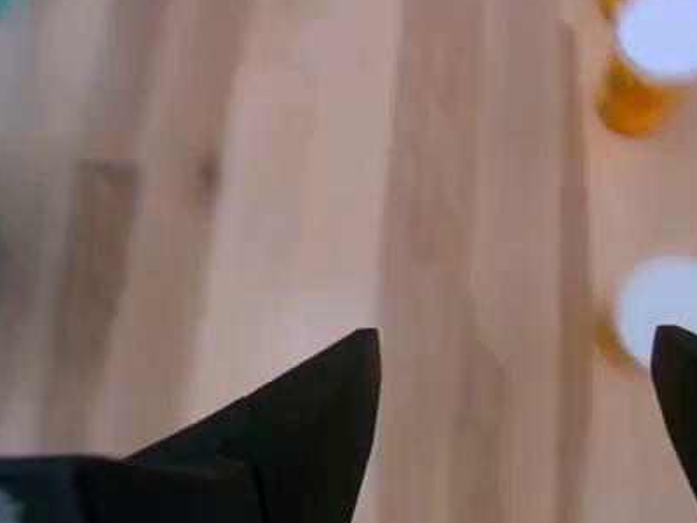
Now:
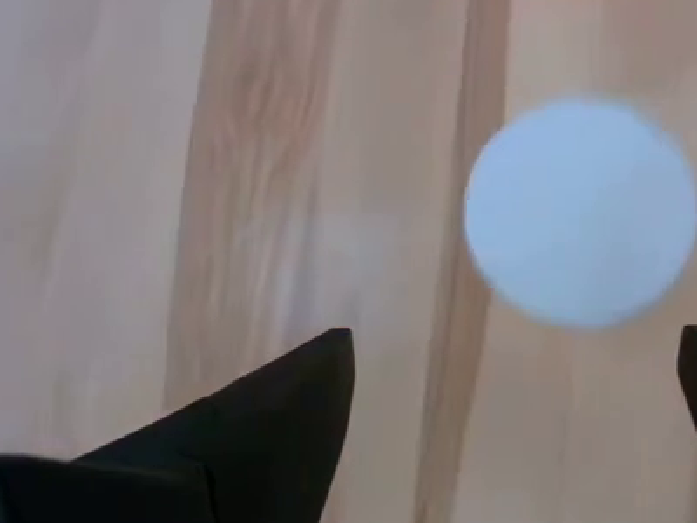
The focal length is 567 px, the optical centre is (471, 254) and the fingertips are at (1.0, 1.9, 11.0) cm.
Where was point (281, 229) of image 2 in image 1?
[449, 319]
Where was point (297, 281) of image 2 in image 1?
[462, 351]
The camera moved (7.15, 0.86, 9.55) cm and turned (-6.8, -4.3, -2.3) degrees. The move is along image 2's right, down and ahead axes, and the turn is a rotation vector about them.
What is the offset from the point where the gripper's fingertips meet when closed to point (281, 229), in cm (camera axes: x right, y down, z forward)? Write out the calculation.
In image 1: (449, 319)
Lens distortion: small
Without the rotation = (449, 319) rotated by (6.8, 4.3, 2.3) degrees = (490, 251)
Disparity in x = 490 - 281 = 209 px
Pixels from centre = 490 - 471 = 19 px
Depth = (focal length × move right - pixels from centre × move ahead) / disparity = (567 × 7.15 - 19 × 9.55) / 209 = (4054.05 - 181.45) / 209 = 3872.6 / 209 = 18.5 cm
Right of the camera = (x - centre x) × depth / focal length = (281 - 471) × 18.5 / 567 = -6.2 cm
Down from the camera = (y - centre y) × depth / focal length = (229 - 254) × 18.5 / 567 = -0.8 cm
Offset = (right, down, depth) - fingertips = (-6.2, -0.8, 18.5) - (1.0, 1.9, 11.0) = (-7.2, -2.7, 7.5) cm
If I closed now, would that point be between the fingertips? no
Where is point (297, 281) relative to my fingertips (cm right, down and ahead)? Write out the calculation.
In image 1: (462, 351)
Lens distortion: small
Without the rotation = (462, 351) rotated by (6.8, 4.3, 2.3) degrees = (502, 283)
Disparity in x = 502 - 297 = 205 px
Pixels from centre = 502 - 471 = 31 px
Depth = (focal length × move right - pixels from centre × move ahead) / disparity = (567 × 7.15 - 31 × 9.55) / 205 = (4054.05 - 296.05) / 205 = 3758 / 205 = 18.3 cm
Right of the camera = (x - centre x) × depth / focal length = (297 - 471) × 18.3 / 567 = -5.6 cm
Down from the camera = (y - centre y) × depth / focal length = (281 - 254) × 18.3 / 567 = 0.9 cm
Offset = (right, down, depth) - fingertips = (-5.6, 0.9, 18.3) - (1.0, 1.9, 11.0) = (-6.6, -1.0, 7.3) cm
If I closed now, would that point be between the fingertips? no
